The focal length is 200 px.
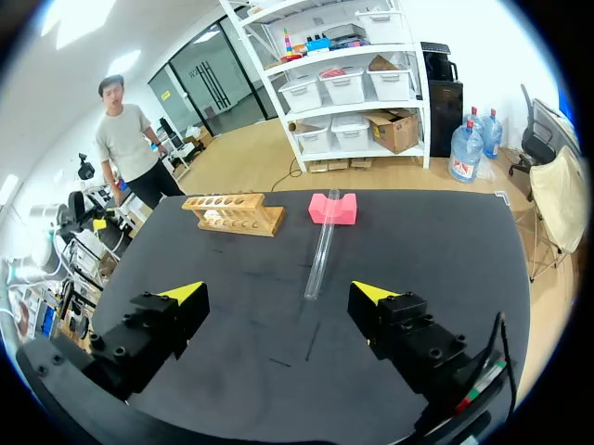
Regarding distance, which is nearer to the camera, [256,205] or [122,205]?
[256,205]

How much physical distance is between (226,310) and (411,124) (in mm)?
1591

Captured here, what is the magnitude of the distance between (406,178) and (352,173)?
0.466 metres

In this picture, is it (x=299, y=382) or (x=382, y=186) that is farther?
(x=382, y=186)

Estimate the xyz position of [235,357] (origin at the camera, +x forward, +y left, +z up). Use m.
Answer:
(0.242, 0.077, -0.223)

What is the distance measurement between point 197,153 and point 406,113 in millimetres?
3745

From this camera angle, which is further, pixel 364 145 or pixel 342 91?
pixel 364 145

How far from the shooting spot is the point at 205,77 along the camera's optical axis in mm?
2972

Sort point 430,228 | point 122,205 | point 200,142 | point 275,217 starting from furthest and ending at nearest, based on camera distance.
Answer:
point 200,142, point 122,205, point 275,217, point 430,228

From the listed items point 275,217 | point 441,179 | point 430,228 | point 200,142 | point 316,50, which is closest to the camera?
point 430,228

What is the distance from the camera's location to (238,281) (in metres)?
0.342

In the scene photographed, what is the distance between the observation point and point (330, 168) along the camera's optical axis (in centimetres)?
167.7

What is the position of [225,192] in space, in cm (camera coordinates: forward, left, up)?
(215.2, 66.2, 26.8)

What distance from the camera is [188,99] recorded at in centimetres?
345.0

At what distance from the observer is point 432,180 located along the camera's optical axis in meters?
1.180

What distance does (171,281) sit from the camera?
0.404 meters

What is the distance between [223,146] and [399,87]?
310.5cm

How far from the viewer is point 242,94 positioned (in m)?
3.185

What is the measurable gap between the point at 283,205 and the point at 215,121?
4.305 metres

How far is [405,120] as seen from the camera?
1.106m

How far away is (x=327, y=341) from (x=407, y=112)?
1610 millimetres

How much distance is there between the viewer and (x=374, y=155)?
140.9cm

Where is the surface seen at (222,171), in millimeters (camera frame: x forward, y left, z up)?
(2586, 862, 625)
